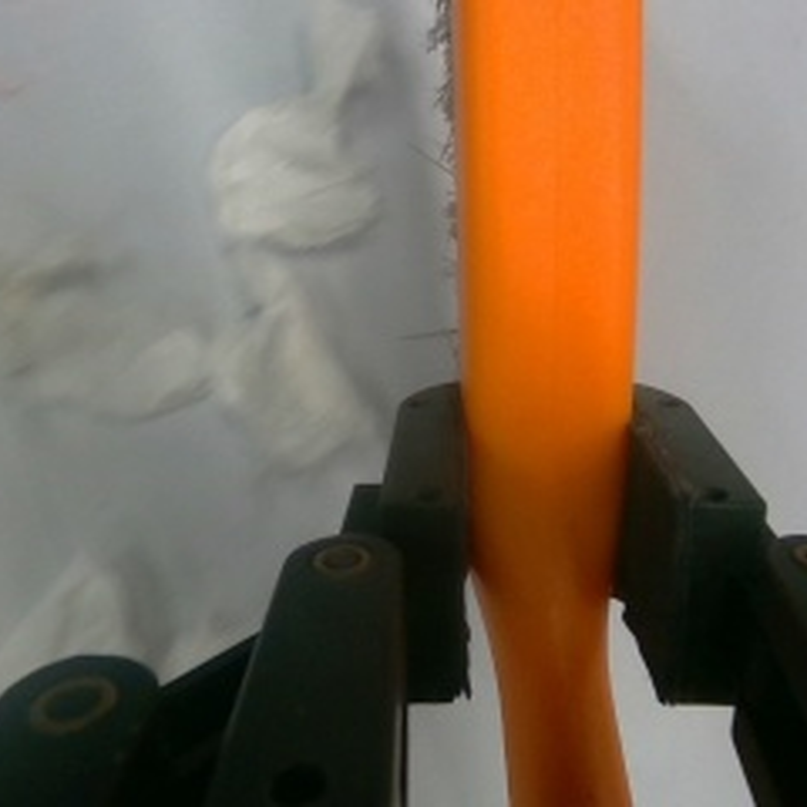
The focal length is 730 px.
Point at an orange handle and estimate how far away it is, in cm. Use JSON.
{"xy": [546, 52], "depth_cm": 8.2}
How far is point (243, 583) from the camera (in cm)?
17.8
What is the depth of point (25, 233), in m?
0.176
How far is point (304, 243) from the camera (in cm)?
18.1
